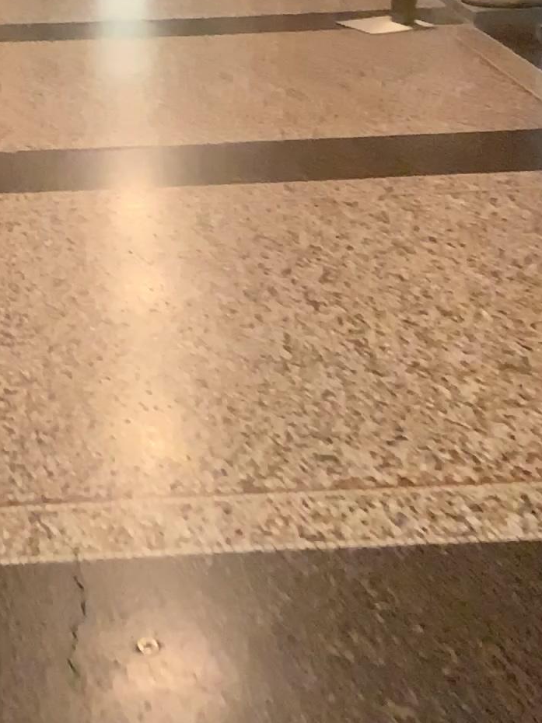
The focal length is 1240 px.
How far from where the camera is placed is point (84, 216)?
3.81m

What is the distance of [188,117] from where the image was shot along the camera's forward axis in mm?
4811

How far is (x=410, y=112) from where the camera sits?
4885mm

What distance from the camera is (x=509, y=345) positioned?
9.76 feet

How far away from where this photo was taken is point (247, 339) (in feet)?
9.83

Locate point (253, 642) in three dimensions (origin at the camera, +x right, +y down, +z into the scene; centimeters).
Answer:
(-3, 44, 197)

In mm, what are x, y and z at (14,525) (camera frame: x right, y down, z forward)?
(-473, 303, 2266)

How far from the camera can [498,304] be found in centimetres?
320

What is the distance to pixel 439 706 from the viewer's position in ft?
6.09

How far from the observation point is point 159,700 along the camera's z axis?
1.85m

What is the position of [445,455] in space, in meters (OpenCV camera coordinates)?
(0.35, 0.19, 2.51)

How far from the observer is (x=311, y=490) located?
7.84 feet
